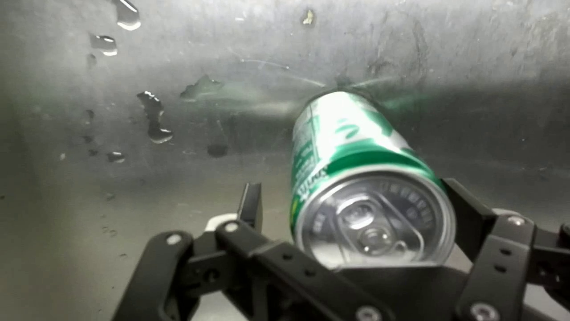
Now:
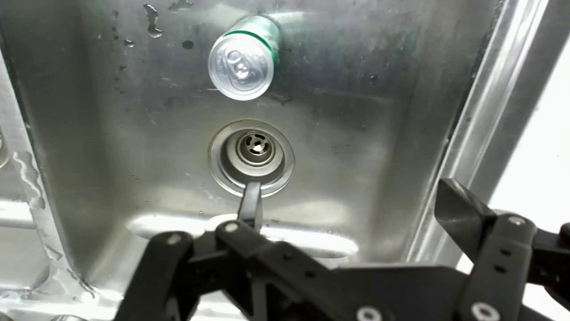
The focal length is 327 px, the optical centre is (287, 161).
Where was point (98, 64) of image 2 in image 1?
[66, 196]
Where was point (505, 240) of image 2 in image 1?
on the gripper
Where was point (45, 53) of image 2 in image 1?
out of view
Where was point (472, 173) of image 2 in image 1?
out of view
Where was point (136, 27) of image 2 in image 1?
[127, 131]
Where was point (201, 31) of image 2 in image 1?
[239, 126]
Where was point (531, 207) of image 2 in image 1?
out of view
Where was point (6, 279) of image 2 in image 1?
out of view
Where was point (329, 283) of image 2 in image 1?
on the gripper
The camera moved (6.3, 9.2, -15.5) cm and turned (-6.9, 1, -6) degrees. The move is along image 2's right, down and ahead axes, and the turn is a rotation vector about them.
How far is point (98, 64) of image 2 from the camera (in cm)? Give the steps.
Same point in image 1: (66, 196)
Lens distortion: small
Without the rotation = (66, 196) rotated by (6.9, -1, 6) degrees = (57, 133)
Shift in y = 133 - 64 = 69 px
Pixels from centre = 133 - 161 = -28 px
Depth = (focal length · move down - pixels from centre · move ahead) / shift = (327 · 9.2 - (-28) · (-15.5)) / 69 = (3008.4 - 434) / 69 = 2574.4 / 69 = 37.3 cm
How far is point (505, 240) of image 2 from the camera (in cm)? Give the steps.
Same point in image 1: it moves with the camera, so can't triangulate
Estimated depth ≈ 10.1 cm
